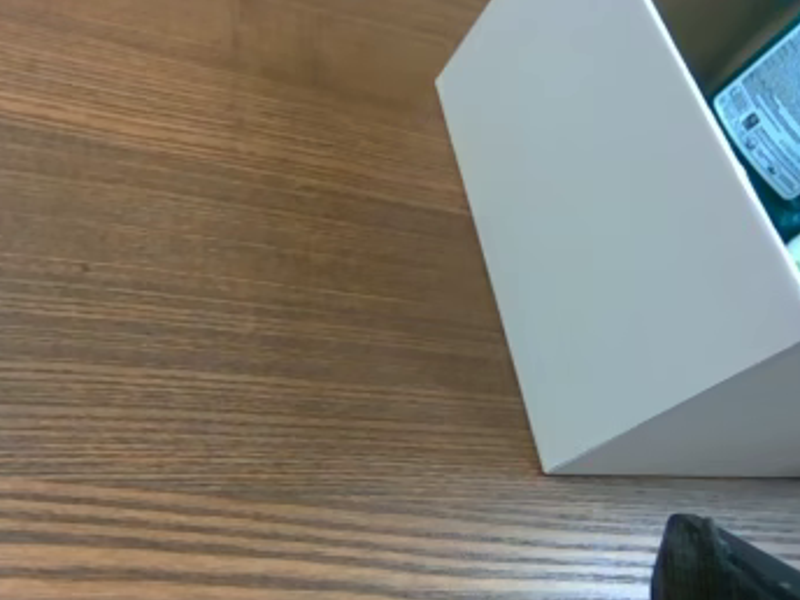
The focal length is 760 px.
The lateral move that lines the hand up with the box at pixel (691, 373) is 10 cm to the right.
The forward distance from the fingertips along the gripper's pointing direction to the box at pixel (691, 373) is 10 cm.
